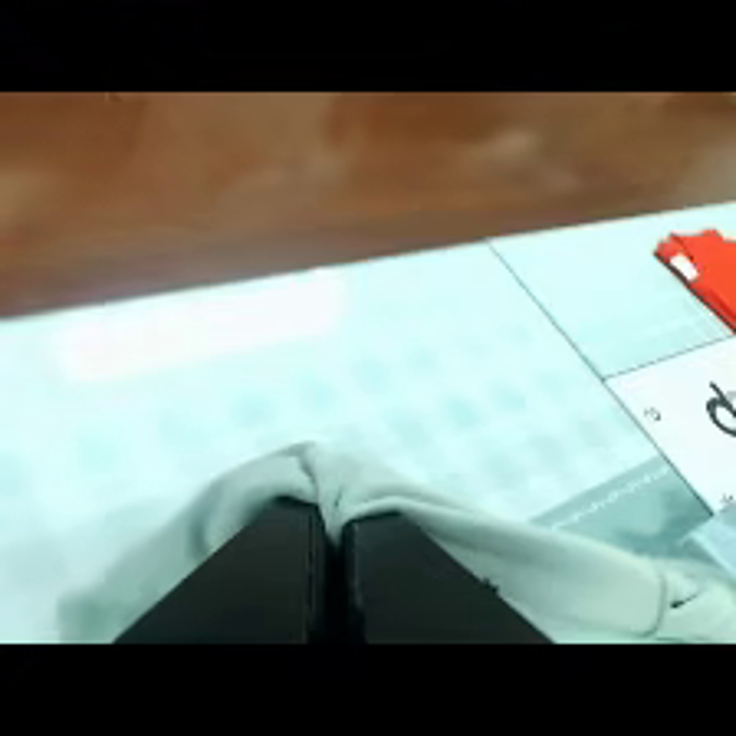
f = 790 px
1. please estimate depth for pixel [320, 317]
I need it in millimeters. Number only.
866
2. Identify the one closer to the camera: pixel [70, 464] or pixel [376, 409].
pixel [70, 464]
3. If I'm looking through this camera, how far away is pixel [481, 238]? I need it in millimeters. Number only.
1085
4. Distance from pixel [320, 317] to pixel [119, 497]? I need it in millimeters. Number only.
321
